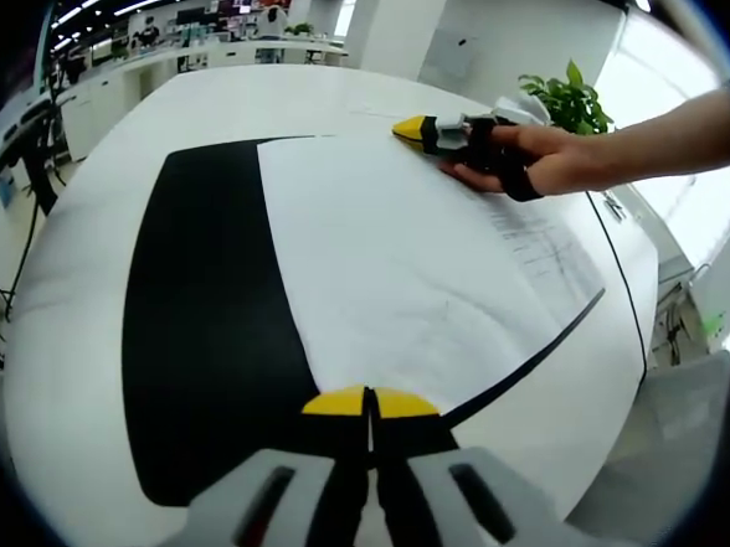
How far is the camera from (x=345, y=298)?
15.3cm

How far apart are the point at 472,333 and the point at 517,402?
0.196 feet

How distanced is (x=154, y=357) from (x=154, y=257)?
7.4 centimetres

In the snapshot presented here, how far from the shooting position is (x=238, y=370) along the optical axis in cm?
11.5

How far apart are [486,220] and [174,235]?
0.28 m

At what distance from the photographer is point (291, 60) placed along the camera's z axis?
3338 mm

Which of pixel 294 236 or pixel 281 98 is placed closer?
pixel 294 236

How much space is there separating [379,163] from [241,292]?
199 millimetres

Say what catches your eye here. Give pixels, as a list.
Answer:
- green plant (575, 94)

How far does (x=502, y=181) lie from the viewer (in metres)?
0.24

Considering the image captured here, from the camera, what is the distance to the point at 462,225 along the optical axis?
0.22 metres

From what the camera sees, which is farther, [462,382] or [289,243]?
[289,243]

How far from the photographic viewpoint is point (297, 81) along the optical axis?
493 millimetres

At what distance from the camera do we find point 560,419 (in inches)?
5.09

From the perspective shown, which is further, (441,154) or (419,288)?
(441,154)

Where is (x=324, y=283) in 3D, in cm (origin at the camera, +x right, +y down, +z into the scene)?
(-2.4, 0.6, 15.7)

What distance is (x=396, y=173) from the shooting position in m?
0.26

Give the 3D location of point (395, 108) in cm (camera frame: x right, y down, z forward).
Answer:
(6.3, -34.2, 46.2)
